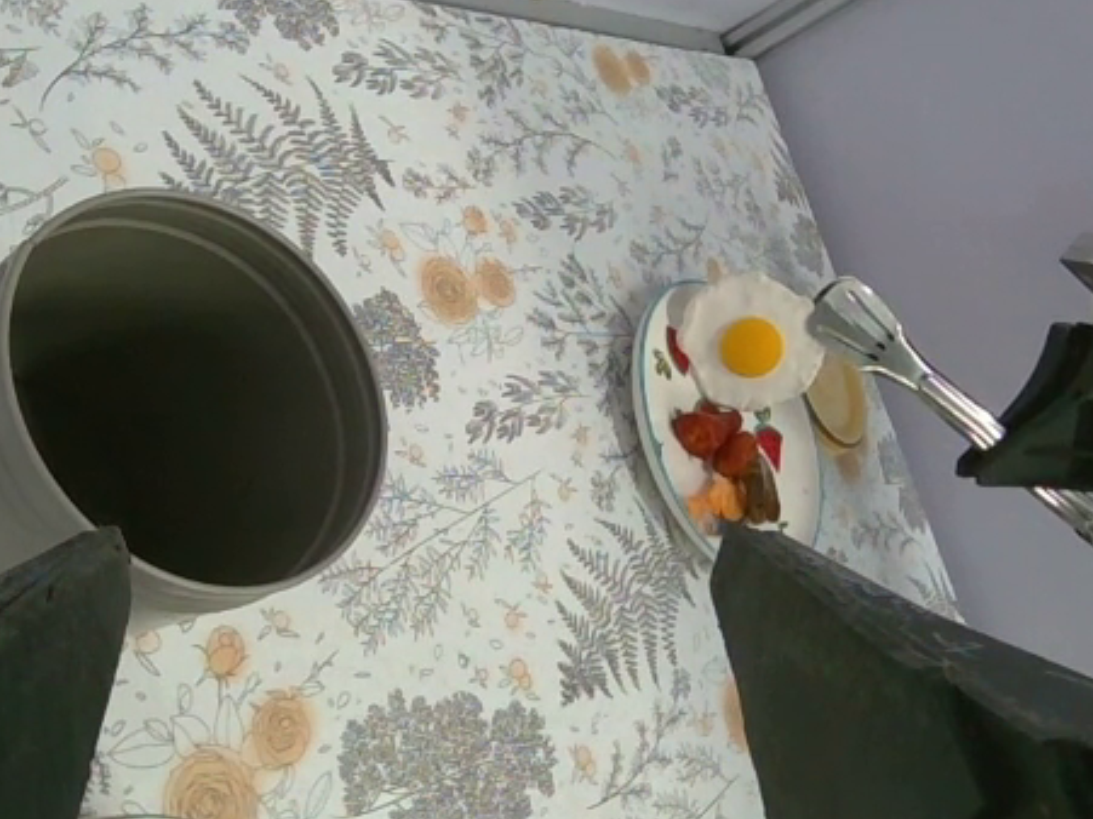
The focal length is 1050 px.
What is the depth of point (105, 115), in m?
0.44
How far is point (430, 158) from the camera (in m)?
0.58
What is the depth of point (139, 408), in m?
0.34
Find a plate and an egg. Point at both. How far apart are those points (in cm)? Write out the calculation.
Plate: pixel (667, 393), depth: about 65.7 cm
Egg: pixel (747, 340), depth: about 66.3 cm
Offset across the image: about 6.3 cm
Depth offset = 66.3 - 65.7 = 0.6 cm
Distance = sqrt(offset across the image^2 + depth offset^2) = sqrt(6.3^2 + 0.6^2) = 6.3 cm
